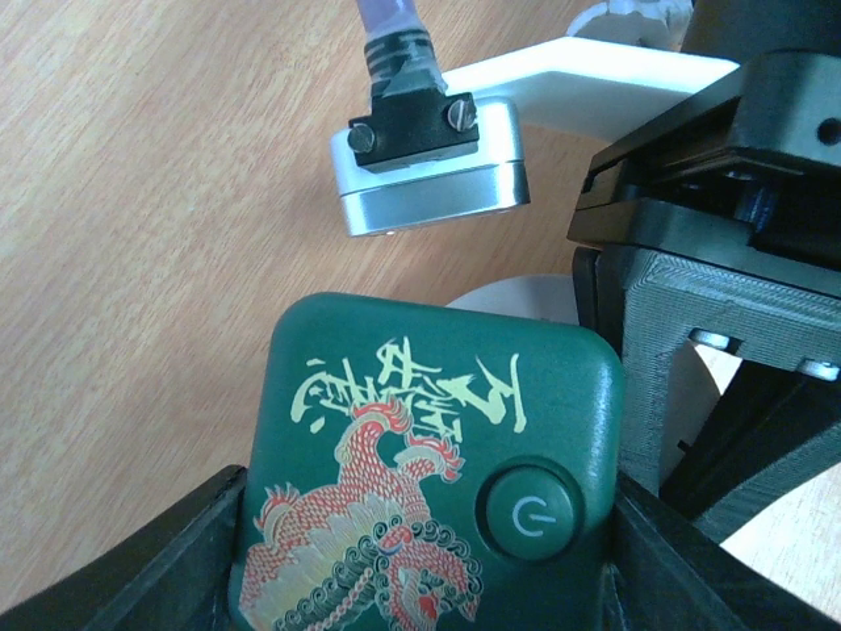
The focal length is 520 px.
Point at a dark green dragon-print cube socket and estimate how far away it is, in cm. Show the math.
Location: (434, 469)
Opposite edges: (253, 457), (612, 496)
Apparent size = sqrt((612 - 253)^2 + (496 - 457)^2) = 361 px
Real size: about 5.7 cm
Distance from the camera = focal length * real size / apparent size = 520 * 5.7 / 361 = 8.2 cm
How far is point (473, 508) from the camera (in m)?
0.077
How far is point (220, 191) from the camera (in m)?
0.187
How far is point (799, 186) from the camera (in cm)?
8.6
